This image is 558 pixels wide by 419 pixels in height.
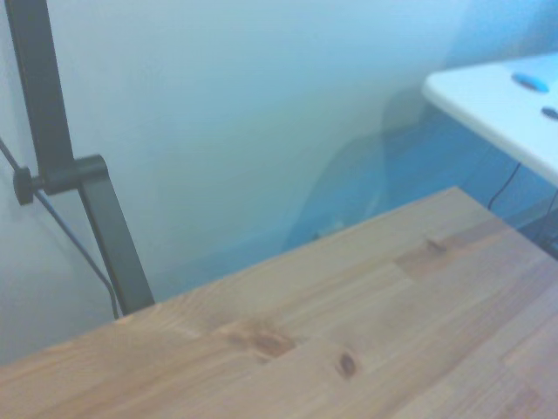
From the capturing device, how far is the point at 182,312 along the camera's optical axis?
410 mm

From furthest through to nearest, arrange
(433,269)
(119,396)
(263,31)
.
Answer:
(263,31) > (433,269) > (119,396)

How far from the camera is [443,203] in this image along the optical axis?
60.6 centimetres

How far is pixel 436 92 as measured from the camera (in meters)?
0.800

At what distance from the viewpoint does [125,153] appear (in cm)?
64.9

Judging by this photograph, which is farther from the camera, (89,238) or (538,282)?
(89,238)

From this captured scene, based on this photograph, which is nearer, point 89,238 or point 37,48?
point 37,48

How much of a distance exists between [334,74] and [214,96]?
20.2 cm

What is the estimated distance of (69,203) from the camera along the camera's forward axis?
63.2 centimetres

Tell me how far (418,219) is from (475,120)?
26.0cm

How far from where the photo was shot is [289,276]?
465mm

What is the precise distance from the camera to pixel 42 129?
436mm

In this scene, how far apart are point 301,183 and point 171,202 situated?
25.2 centimetres

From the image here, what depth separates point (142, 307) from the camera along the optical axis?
0.441m

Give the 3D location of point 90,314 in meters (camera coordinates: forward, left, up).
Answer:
(0.774, 0.268, -0.147)

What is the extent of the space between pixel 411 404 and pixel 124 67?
0.434m

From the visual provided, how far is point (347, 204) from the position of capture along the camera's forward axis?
41.55 inches

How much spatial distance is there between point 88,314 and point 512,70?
786 mm

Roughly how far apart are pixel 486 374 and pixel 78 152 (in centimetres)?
47.3

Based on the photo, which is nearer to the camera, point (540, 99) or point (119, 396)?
point (119, 396)

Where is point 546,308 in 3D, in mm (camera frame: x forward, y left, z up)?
(508, -252, -90)

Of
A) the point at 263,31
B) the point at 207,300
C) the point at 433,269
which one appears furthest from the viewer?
the point at 263,31

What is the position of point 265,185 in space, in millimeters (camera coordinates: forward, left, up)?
(859, 19, 43)
